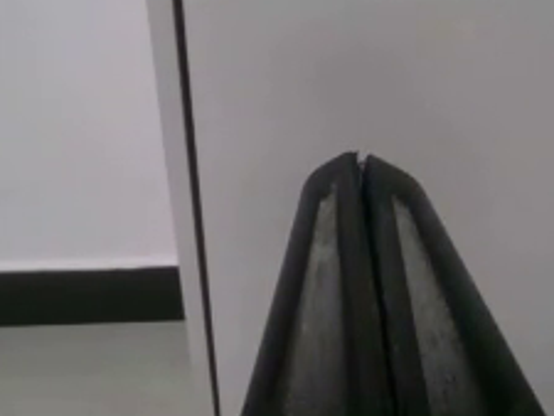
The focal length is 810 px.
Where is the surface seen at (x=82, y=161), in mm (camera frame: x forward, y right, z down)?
(682, -165, -40)

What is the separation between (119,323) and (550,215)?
0.532 meters

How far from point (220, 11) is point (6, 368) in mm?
582

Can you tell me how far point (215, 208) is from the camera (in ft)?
1.113

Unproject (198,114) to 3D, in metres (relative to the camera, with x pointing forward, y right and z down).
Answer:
(0.308, -0.030, -0.036)

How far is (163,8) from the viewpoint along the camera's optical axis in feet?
0.900

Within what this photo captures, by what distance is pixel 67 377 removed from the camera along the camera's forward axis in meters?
0.756

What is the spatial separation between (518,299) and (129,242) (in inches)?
17.09

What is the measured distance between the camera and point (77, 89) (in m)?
0.634

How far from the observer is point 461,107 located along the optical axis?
315 millimetres

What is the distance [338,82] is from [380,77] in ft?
0.052

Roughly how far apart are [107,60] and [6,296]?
28.2 centimetres

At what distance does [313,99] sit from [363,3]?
0.043 meters

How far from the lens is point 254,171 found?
1.076 feet

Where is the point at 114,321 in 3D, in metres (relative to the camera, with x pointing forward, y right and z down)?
(0.793, -0.161, 0.112)

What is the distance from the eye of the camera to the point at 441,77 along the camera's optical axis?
305mm

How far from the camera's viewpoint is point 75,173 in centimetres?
68.9

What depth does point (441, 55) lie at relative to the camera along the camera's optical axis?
0.979 ft
